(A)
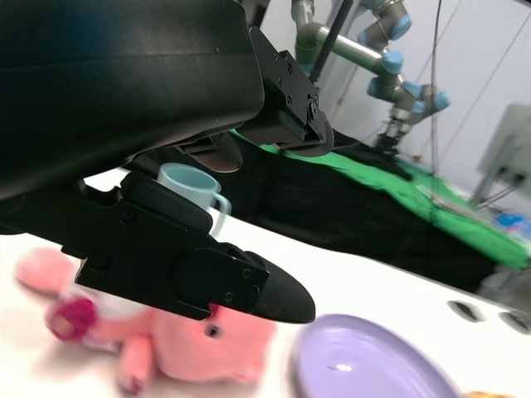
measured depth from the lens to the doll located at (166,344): 259mm
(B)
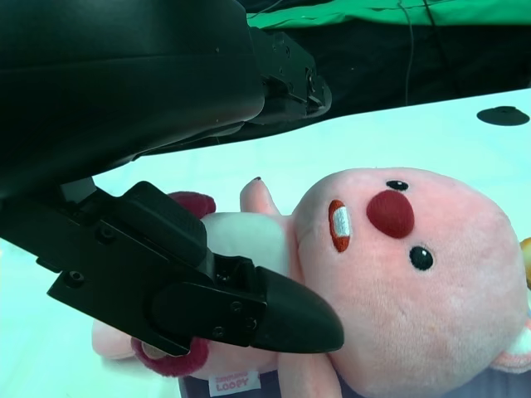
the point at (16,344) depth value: 236mm
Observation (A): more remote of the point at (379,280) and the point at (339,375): the point at (379,280)
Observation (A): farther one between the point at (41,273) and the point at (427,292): the point at (427,292)
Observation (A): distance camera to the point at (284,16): 1791mm
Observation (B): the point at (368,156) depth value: 395mm
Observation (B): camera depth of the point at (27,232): 69mm
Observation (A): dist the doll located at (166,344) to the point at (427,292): 561mm
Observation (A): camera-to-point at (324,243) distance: 973mm
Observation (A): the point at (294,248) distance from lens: 599mm
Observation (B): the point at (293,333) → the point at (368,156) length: 334mm
